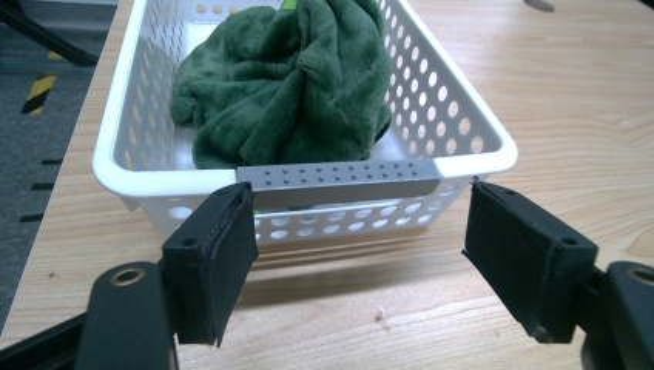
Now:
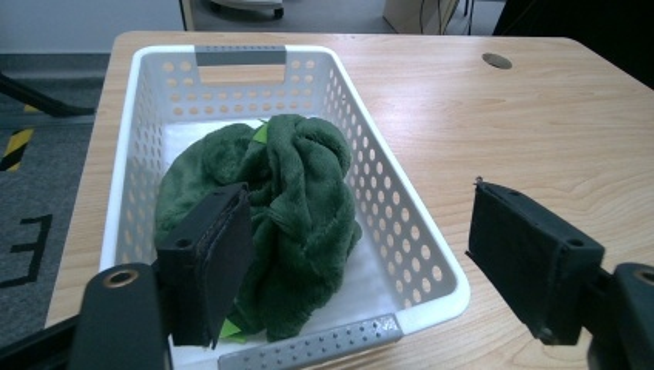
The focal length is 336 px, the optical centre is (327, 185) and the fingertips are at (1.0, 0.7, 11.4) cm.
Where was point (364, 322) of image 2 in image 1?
[399, 162]
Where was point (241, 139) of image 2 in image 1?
[267, 17]
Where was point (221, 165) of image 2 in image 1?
[245, 38]
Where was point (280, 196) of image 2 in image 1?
[310, 45]
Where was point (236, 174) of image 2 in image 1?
[261, 43]
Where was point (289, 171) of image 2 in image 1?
[320, 23]
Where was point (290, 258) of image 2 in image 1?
[318, 106]
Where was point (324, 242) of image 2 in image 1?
[356, 92]
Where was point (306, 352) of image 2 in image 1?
[333, 176]
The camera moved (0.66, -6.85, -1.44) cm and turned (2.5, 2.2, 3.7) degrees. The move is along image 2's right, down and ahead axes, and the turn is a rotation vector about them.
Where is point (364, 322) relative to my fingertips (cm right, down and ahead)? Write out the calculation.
In image 1: (399, 162)
Lens distortion: small
Corrected for the turn = (399, 162) rotated by (-2.5, -2.2, -3.7) degrees = (384, 173)
Parallax in y = 173 - 322 = -149 px
Pixels from centre = 173 - 185 = -12 px
Depth = (focal length × move down - pixels from centre × move ahead) / parallax = (336 × (-6.85) - (-12) × (-1.44)) / (-149) = (-2301.6 - 17.28) / (-149) = -2318.88 / (-149) = 15.6 cm
Right of the camera = (x - centre x) × depth / focal length = (364 - 327) × 15.6 / 336 = 1.7 cm
Down from the camera = (y - centre y) × depth / focal length = (322 - 185) × 15.6 / 336 = 6.4 cm
From the fingertips = (right, down, depth) - fingertips = (1.7, 6.4, 15.6) - (1.0, 0.7, 11.4) = (0.7, 5.7, 4.2) cm
Between the fingers? no
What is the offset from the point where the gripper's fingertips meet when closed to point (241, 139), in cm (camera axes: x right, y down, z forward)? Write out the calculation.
In image 1: (267, 17)
Lens distortion: small
Corrected for the turn = (267, 17) rotated by (-2.5, -2.2, -3.7) degrees = (245, 38)
Parallax in y = 38 - 139 = -101 px
Pixels from centre = 38 - 185 = -147 px
Depth = (focal length × move down - pixels from centre × move ahead) / parallax = (336 × (-6.85) - (-147) × (-1.44)) / (-101) = (-2301.6 - 211.68) / (-101) = -2513.28 / (-101) = 24.9 cm
Right of the camera = (x - centre x) × depth / focal length = (241 - 327) × 24.9 / 336 = -6.4 cm
Down from the camera = (y - centre y) × depth / focal length = (139 - 185) × 24.9 / 336 = -3.4 cm
From the fingertips = (right, down, depth) - fingertips = (-6.4, -3.4, 24.9) - (1.0, 0.7, 11.4) = (-7.4, -4.1, 13.5) cm
Between the fingers? no
